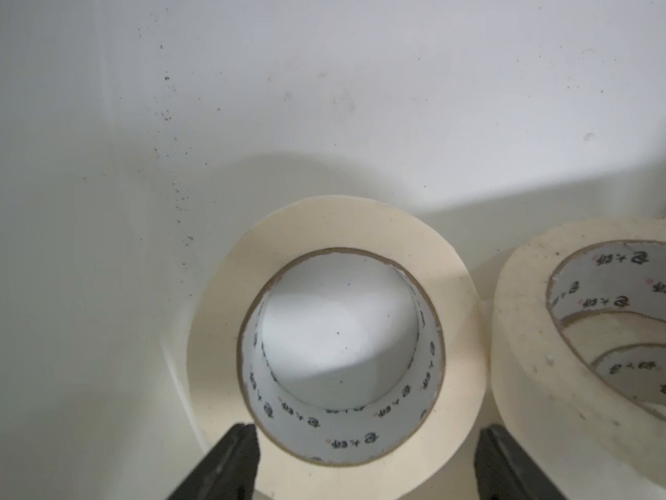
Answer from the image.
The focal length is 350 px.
Depth of point (488, 80) from the viewer, in cm? Round it. About 15 cm
Depth of point (118, 155) from the viewer, in cm? Round it. About 16 cm
Depth of point (377, 191) from the viewer, in cm? Round it. About 16 cm
